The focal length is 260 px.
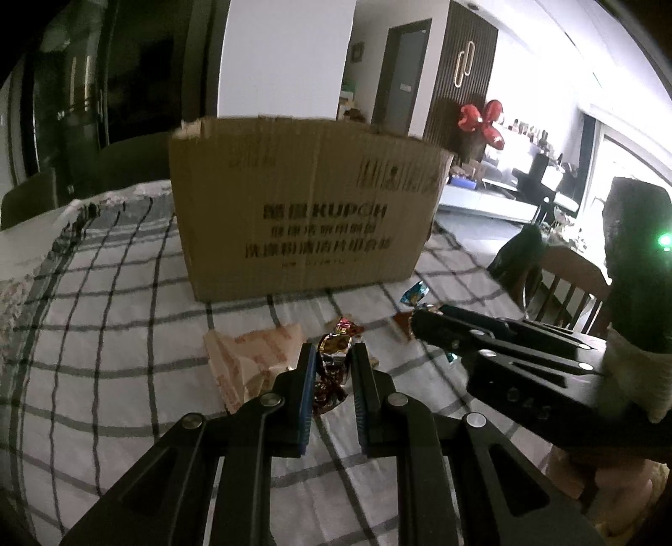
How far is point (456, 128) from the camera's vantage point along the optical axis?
1990mm

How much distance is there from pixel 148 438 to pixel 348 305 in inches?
8.31

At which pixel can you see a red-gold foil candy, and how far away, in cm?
(329, 369), 12.3 cm

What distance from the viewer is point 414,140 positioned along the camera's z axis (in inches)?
9.47

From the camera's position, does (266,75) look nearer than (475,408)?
No

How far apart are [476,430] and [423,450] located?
0.02m

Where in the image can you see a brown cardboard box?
[306, 206]

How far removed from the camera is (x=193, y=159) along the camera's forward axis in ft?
0.44

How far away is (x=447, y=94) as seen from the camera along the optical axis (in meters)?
1.73

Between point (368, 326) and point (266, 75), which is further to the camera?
point (266, 75)

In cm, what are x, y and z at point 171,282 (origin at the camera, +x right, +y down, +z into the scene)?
(-17.2, -0.3, 23.7)

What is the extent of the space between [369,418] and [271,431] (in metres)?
0.03

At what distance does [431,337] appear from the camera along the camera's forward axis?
141 millimetres

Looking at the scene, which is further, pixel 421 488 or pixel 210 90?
pixel 210 90

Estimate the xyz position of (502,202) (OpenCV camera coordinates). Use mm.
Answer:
(1861, -911, 2296)

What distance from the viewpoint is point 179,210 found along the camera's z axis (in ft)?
0.51

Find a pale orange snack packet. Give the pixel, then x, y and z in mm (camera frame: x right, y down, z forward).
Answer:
(256, 357), at (-48, 45, 151)

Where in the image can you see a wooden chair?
(570,266)

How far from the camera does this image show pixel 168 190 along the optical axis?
0.41 metres

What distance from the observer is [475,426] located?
2.42 inches

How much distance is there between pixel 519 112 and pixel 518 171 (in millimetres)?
835
